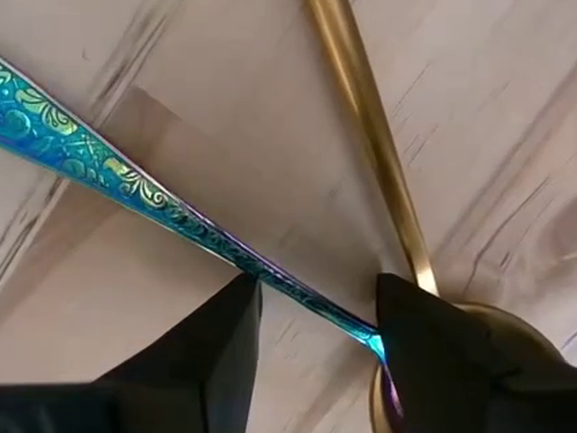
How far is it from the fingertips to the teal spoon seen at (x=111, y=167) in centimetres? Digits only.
5.7

